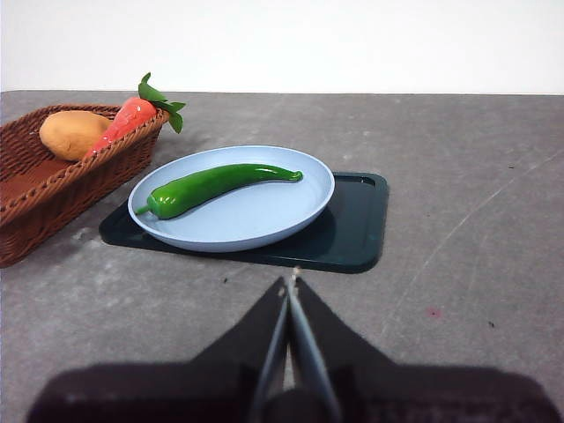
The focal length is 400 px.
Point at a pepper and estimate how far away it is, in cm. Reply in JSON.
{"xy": [217, 184], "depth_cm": 40.8}
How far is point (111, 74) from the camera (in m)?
0.796
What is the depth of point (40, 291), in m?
0.320
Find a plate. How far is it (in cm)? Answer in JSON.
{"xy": [256, 220], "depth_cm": 37.5}
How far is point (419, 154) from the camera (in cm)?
48.6
